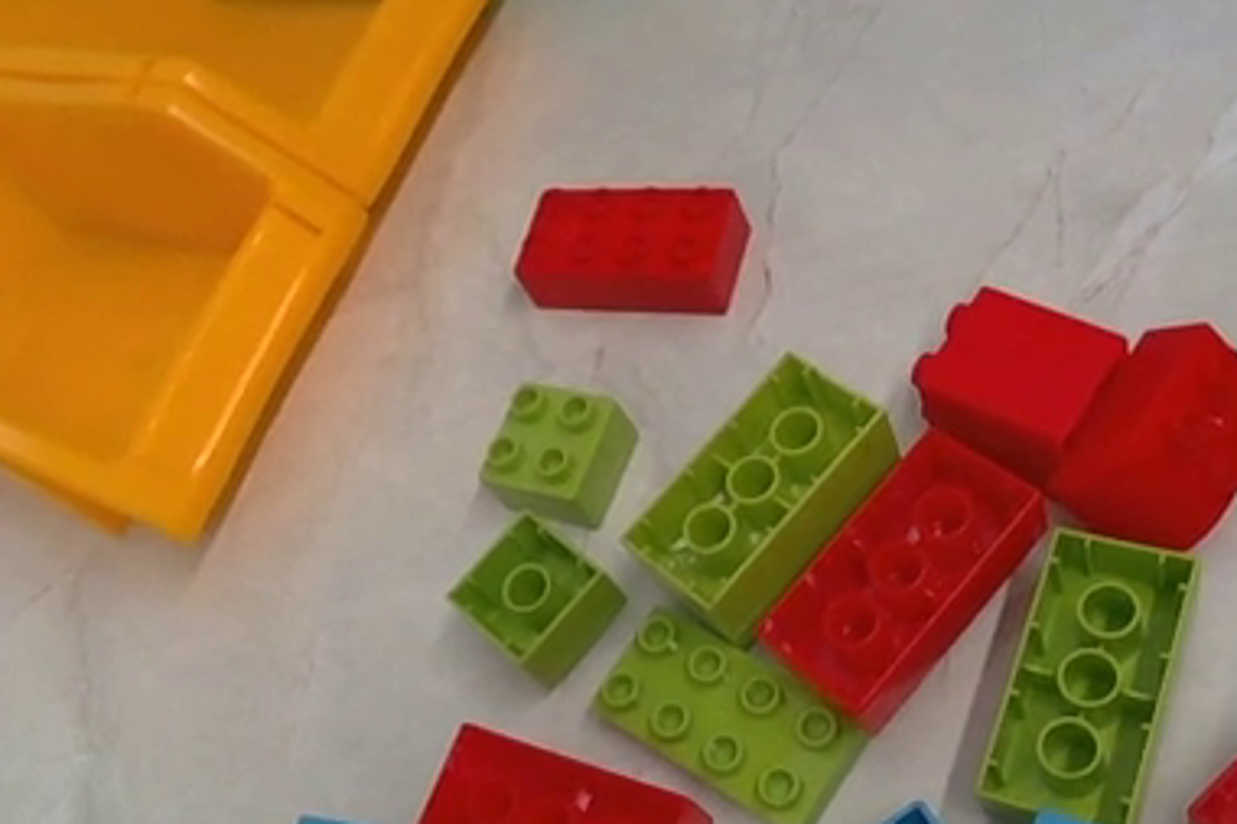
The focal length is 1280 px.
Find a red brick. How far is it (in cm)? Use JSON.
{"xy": [633, 249], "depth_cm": 36.9}
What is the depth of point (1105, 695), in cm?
27.7
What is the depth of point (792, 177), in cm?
38.9
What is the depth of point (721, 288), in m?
0.365
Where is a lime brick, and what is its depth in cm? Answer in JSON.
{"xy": [760, 486], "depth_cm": 31.4}
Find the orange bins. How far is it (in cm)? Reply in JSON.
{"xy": [37, 291], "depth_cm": 47.8}
